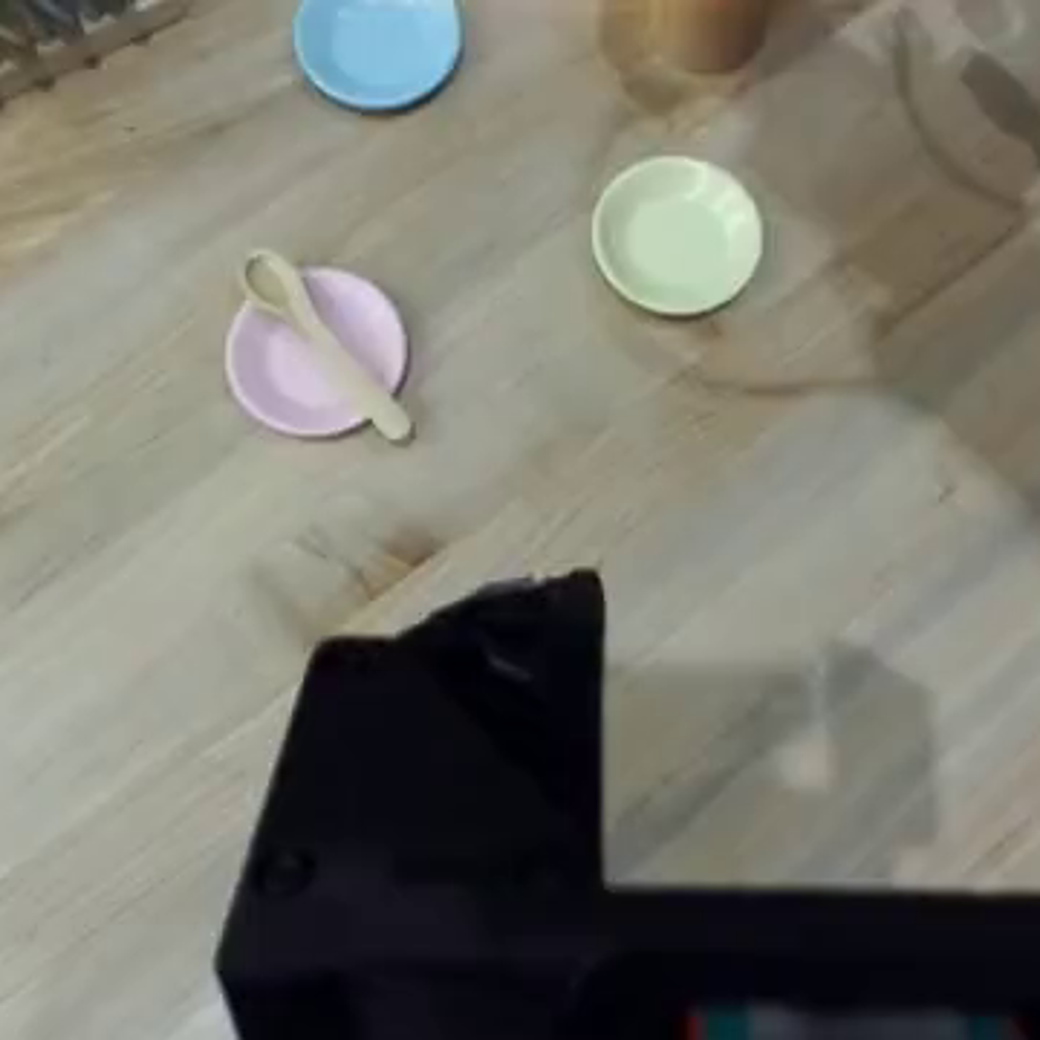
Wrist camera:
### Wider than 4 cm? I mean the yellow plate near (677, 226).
Yep.

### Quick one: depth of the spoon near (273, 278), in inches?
18.6

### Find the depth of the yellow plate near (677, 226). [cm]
49.6

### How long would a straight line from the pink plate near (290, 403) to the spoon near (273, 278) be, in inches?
2.2

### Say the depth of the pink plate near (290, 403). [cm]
46.8

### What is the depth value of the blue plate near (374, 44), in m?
0.508

